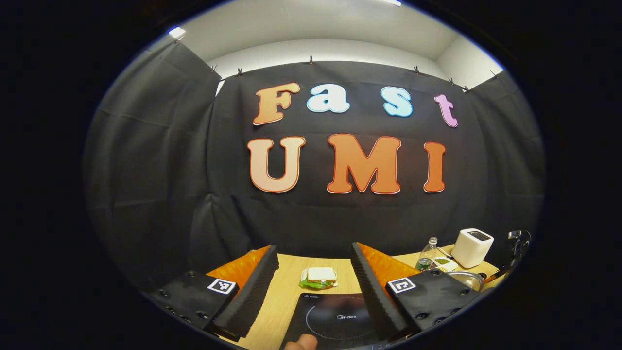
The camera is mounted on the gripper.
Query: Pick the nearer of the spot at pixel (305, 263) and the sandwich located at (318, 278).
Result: the sandwich located at (318, 278)
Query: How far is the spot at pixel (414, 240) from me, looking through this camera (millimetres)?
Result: 613 mm
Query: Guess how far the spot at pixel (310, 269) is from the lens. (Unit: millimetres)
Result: 519 mm
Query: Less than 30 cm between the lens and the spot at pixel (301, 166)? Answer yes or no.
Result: no
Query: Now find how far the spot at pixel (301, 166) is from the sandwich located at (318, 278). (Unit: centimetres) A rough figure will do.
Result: 55 cm
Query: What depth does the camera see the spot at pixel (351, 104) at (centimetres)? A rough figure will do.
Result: 71 cm
